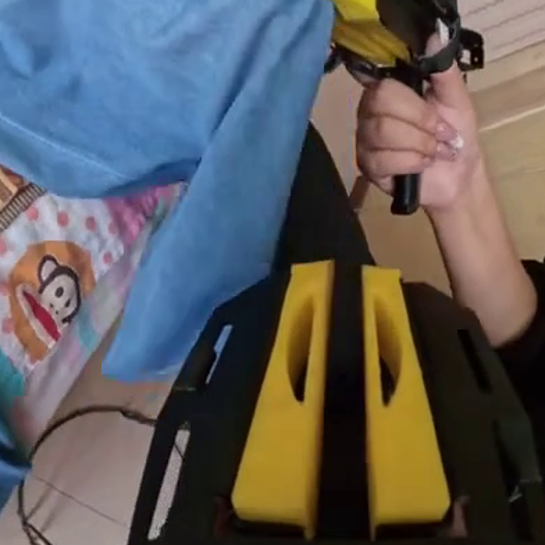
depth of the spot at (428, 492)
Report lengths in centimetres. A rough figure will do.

6 centimetres.

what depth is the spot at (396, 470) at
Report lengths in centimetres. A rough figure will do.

6 centimetres.

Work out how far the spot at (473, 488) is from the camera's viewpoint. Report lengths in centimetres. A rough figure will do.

6 centimetres.

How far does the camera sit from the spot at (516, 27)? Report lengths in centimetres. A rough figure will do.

190 centimetres.

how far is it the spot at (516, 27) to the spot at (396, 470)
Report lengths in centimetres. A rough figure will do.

288 centimetres.

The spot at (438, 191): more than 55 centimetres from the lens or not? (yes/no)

No.

